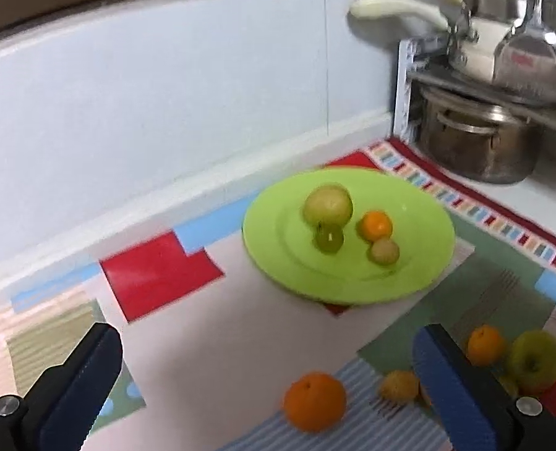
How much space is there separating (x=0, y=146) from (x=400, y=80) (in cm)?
49.9

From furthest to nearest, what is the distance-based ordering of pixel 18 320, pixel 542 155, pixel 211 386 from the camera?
pixel 542 155
pixel 18 320
pixel 211 386

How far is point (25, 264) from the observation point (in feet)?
1.041

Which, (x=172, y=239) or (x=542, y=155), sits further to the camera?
(x=542, y=155)

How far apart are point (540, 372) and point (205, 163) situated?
0.379m

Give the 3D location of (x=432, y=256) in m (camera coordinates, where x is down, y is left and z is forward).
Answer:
(0.030, -0.150, 0.346)

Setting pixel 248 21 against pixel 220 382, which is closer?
pixel 220 382

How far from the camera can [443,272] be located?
13.69 inches

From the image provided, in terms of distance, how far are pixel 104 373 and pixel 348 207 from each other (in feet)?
1.044

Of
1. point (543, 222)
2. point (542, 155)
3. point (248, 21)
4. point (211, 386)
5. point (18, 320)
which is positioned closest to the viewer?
point (211, 386)

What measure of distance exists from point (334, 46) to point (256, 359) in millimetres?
378

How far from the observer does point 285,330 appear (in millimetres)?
309

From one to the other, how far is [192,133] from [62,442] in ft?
1.152

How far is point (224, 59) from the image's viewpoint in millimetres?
361

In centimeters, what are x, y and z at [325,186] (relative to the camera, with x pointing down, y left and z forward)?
(-4.0, -4.8, 38.9)

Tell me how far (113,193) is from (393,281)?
283 mm

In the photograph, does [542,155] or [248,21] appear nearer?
[248,21]

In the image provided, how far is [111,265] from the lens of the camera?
0.355 m

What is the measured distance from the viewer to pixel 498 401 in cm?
6.8

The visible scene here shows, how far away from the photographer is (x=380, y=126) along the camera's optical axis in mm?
543

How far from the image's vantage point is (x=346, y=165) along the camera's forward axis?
1.617 feet

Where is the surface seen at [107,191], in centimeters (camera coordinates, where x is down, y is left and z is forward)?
(-3.3, 17.0, 35.1)

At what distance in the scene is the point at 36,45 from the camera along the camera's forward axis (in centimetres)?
24.1
